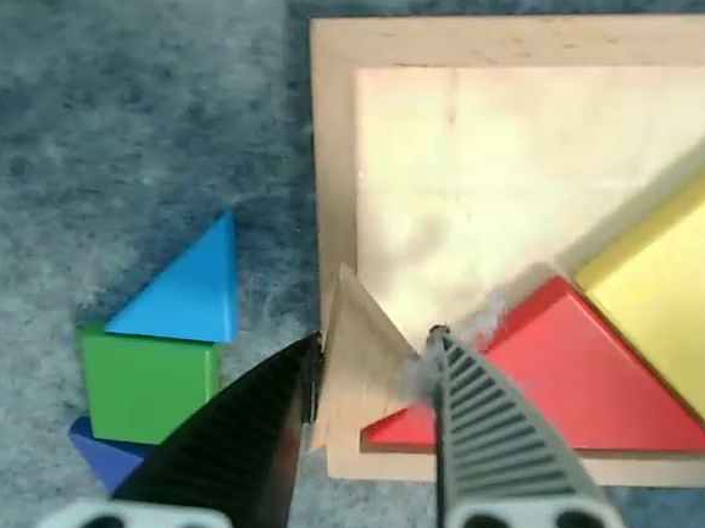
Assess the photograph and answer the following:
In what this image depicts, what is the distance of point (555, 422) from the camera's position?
0.14 metres

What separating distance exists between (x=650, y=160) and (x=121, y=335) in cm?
13.6

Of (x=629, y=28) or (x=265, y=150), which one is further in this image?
(x=265, y=150)

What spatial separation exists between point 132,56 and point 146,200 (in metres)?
0.03

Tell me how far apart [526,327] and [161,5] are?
0.11 meters

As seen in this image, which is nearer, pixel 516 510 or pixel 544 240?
pixel 516 510

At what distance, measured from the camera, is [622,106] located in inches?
4.78

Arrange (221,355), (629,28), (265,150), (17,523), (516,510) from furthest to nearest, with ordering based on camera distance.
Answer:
(17,523) → (221,355) → (265,150) → (629,28) → (516,510)

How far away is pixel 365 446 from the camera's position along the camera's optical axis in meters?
0.15

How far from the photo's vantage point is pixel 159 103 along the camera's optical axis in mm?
127

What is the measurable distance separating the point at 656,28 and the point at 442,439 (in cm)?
8.9

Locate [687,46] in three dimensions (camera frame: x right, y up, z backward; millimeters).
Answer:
(66, 43, -110)

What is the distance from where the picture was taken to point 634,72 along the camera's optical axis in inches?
4.66

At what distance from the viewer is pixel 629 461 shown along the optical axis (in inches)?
5.87

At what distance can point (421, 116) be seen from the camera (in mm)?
124

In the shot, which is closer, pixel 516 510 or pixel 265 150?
pixel 516 510

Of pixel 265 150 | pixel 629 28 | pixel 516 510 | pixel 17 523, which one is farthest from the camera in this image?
pixel 17 523

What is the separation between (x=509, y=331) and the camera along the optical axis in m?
0.14

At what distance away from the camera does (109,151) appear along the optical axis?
13.2cm

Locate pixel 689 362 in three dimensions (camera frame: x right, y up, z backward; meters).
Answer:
(0.082, -0.024, -0.136)

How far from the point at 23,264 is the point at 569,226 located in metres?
0.14

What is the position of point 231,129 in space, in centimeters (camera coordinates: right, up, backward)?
(-2.8, 3.1, -12.9)

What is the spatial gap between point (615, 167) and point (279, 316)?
9.0cm
